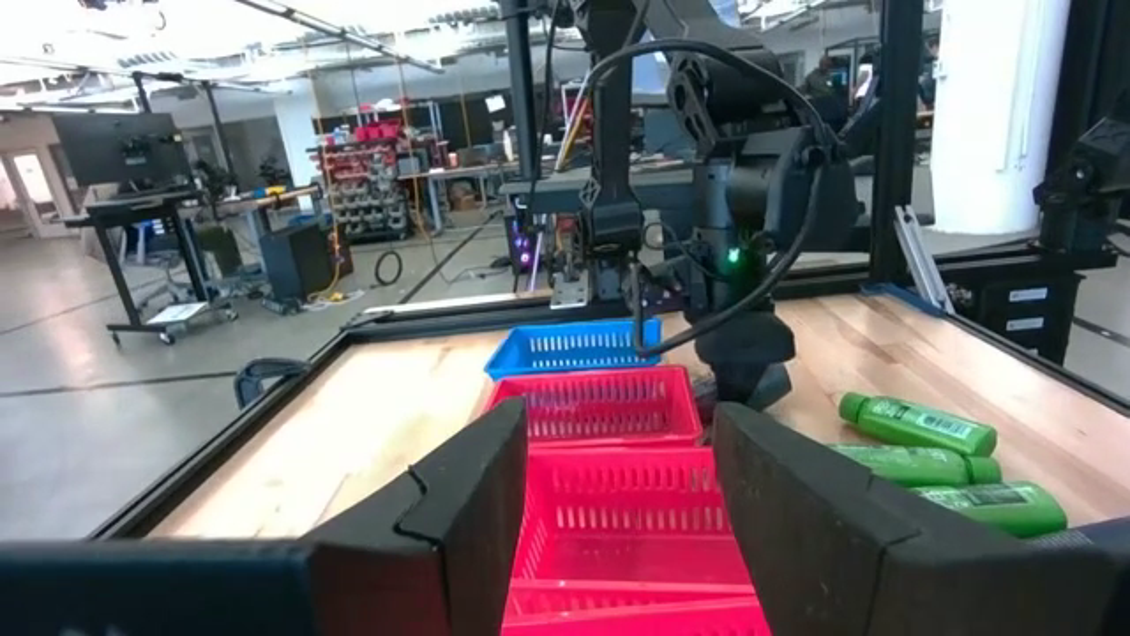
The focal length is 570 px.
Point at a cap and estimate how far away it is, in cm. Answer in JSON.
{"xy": [982, 465], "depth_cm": 37.8}
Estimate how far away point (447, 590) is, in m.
0.060
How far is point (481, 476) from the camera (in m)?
0.073
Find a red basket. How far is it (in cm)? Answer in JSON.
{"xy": [625, 407], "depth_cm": 50.2}
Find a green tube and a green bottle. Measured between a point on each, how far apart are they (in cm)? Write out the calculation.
Green tube: pixel (911, 467), depth ≈ 39.0 cm
Green bottle: pixel (901, 423), depth ≈ 44.1 cm
Offset across the image ≈ 3.1 cm
Depth offset = 44.1 - 39.0 = 5.1 cm
Total distance = √(offset across the image² + depth offset²) = √(3.1² + 5.1²) = 6.0 cm
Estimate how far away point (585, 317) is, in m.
0.832
